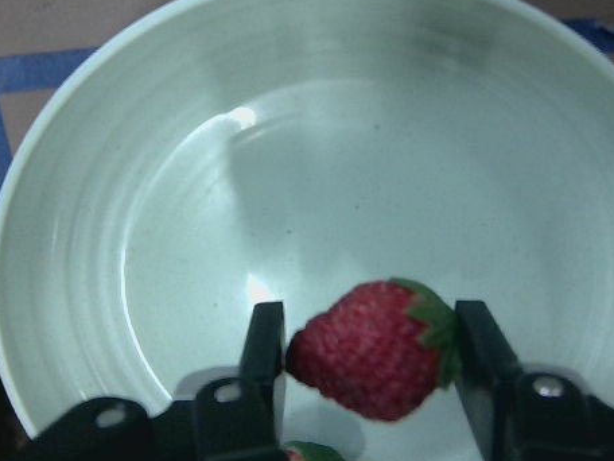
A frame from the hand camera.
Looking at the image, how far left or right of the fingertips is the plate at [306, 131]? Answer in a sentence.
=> With respect to the gripper tips, the lateral displacement of the plate is 1.8 centimeters to the left.
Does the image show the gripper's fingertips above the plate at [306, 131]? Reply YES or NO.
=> NO.
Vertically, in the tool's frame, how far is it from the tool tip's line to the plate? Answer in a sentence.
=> In the eye-in-hand camera, the up/down gap between the gripper's aim and the plate is 4.9 centimeters up.
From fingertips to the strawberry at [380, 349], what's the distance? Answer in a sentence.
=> The strawberry at [380, 349] is located 2.5 centimeters from the end effector's fingertips.
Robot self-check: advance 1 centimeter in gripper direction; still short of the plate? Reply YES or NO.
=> YES
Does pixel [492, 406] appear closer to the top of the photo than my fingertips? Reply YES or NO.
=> NO.
